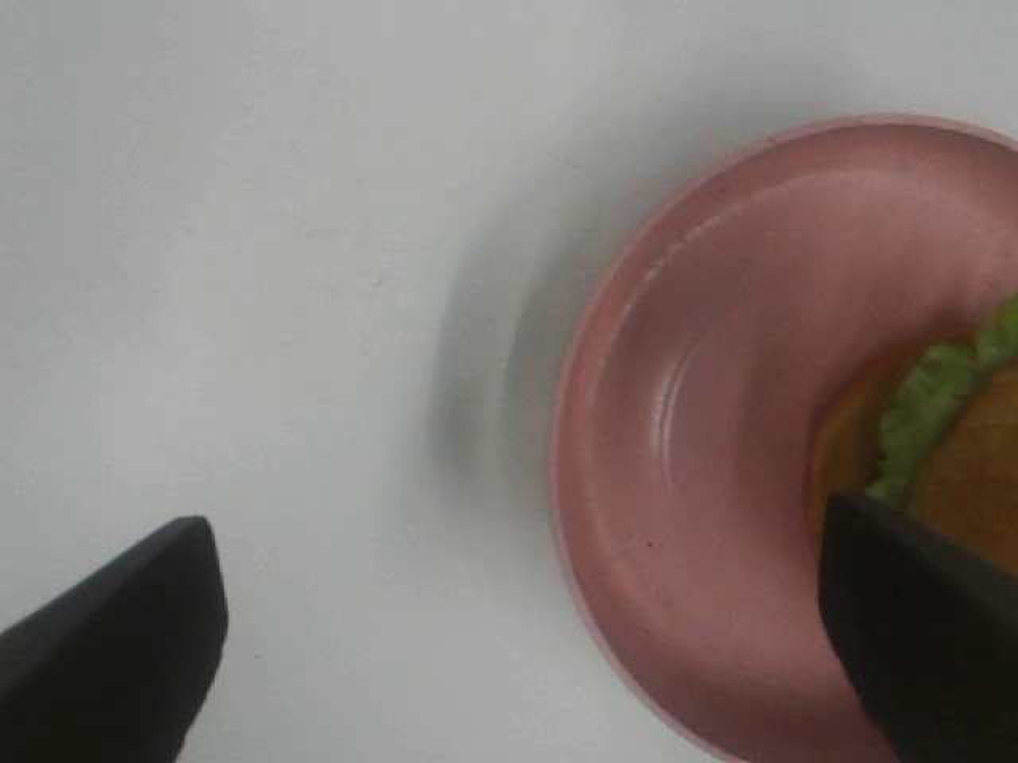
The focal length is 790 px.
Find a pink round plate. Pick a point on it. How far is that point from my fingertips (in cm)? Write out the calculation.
Where the fingertips would meet: at (511, 558), depth ≈ 12.0 cm
Pink round plate: at (843, 239), depth ≈ 25.0 cm
Forward = object depth - fingertip depth = 25.0 - 12.0 = 13.0 cm
Right of the fingertips ≈ 10.4 cm
Down from the fingertips ≈ -6.6 cm
Distance = √(forward² + right² + down²) = √(13.0² + 10.4² + (-6.6)²) = 17.9 cm
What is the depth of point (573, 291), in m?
0.255
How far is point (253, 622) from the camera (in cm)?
24.7
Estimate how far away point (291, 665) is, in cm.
25.0
